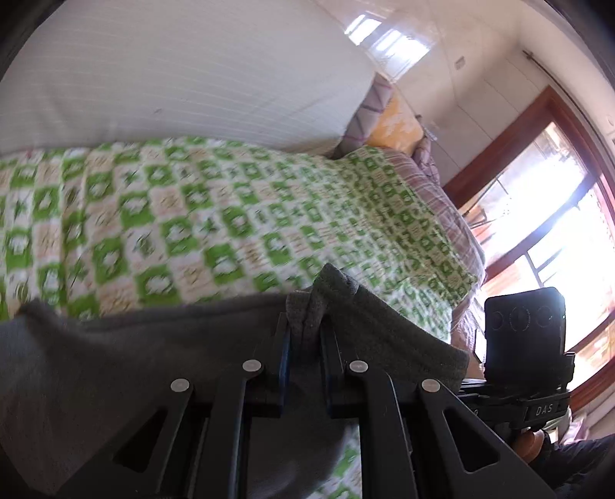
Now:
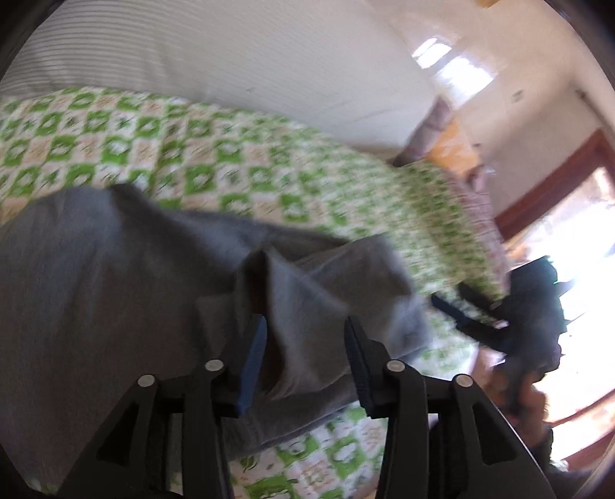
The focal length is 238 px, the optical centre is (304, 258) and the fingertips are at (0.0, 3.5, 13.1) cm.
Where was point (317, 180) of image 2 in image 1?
[247, 213]
